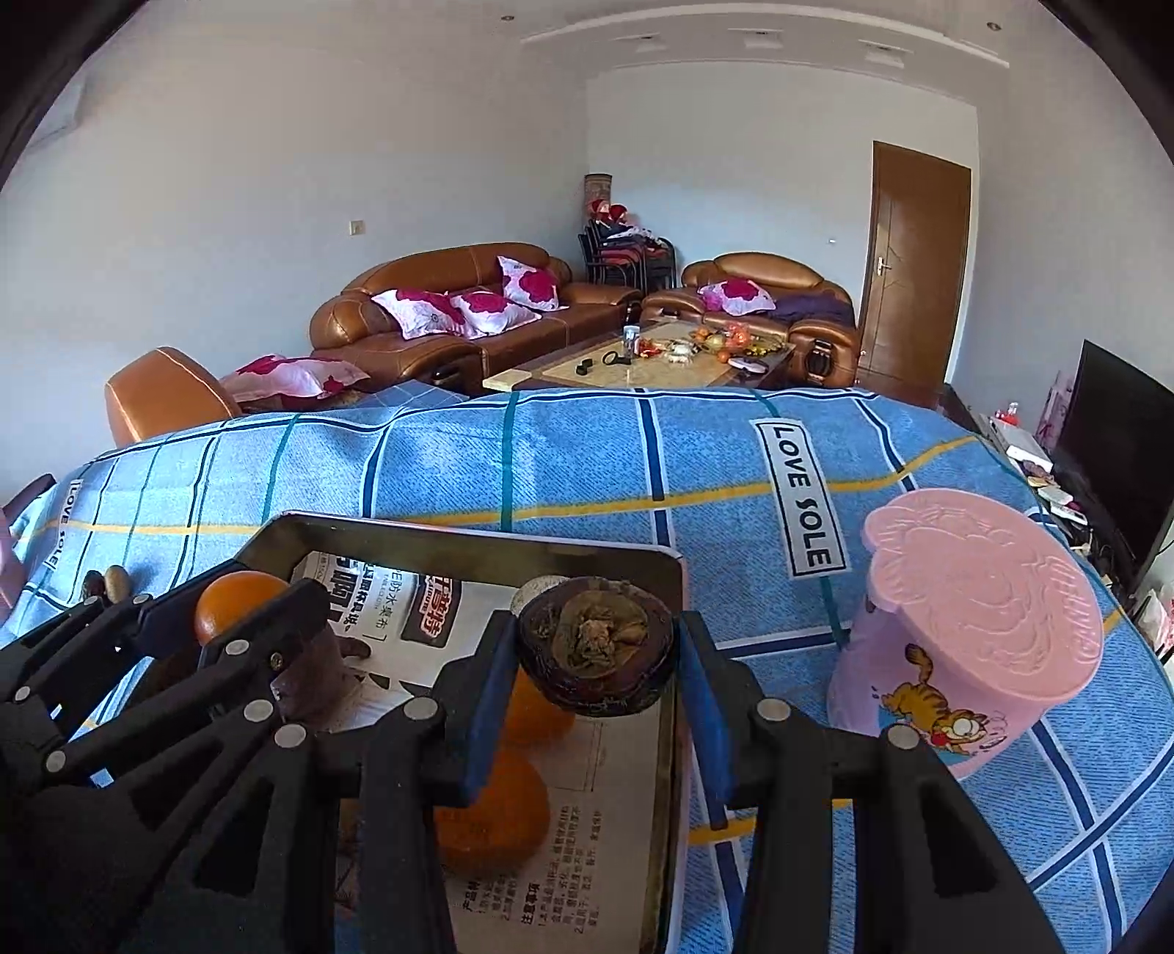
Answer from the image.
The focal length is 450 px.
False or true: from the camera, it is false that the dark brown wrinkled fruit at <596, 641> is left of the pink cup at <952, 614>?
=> False.
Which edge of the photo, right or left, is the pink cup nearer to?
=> Right.
